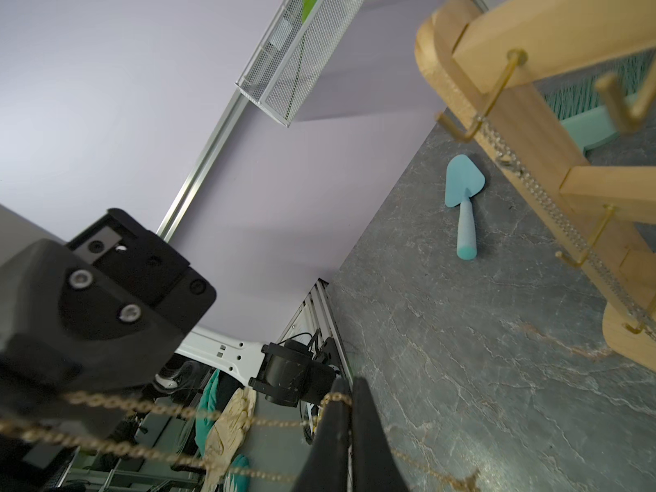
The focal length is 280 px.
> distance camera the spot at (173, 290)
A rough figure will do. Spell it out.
Fourteen centimetres
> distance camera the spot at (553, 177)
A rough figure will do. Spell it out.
Thirteen centimetres
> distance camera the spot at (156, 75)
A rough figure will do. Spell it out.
Fifty-four centimetres
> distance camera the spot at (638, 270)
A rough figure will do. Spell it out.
Sixteen centimetres
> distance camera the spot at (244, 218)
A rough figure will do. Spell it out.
Sixty-seven centimetres
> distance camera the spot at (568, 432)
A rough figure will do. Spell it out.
Twenty-two centimetres
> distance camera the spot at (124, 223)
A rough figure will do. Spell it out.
Fourteen centimetres
